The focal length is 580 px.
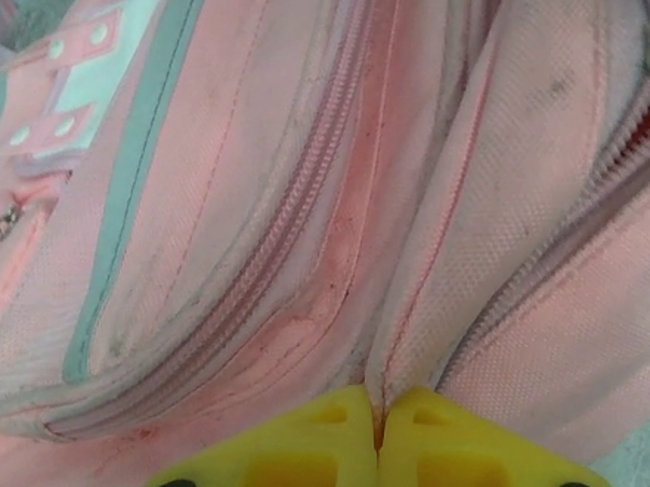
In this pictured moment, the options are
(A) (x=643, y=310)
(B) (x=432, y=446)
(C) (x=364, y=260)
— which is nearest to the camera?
(B) (x=432, y=446)

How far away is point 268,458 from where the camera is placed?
7.3 centimetres

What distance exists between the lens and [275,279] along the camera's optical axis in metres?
0.115

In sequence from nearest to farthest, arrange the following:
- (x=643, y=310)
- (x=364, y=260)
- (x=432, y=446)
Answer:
(x=432, y=446), (x=643, y=310), (x=364, y=260)

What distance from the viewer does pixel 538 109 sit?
0.278 feet

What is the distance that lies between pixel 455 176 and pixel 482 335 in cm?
2.5

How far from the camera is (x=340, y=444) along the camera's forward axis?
0.242ft

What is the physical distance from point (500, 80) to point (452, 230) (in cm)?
2.5

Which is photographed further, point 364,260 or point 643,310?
point 364,260

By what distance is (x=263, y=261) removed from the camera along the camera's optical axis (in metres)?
0.112

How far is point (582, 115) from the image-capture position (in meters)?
0.083

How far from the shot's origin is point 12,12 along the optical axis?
0.541 m

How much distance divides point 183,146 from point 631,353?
0.103 m

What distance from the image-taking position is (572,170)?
0.270ft

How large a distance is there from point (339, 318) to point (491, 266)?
0.040 metres

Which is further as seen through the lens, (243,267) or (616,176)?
(243,267)

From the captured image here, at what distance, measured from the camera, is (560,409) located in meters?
0.098

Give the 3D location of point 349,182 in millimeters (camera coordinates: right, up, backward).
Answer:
(5, 13, -120)

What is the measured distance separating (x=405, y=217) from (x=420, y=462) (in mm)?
54

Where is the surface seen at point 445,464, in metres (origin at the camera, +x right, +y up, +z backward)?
(0.015, -0.027, -0.072)

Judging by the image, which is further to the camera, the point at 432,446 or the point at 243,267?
the point at 243,267

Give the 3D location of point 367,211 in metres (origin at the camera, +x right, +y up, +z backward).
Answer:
(0.009, 0.007, -0.120)

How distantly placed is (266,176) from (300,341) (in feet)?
0.111
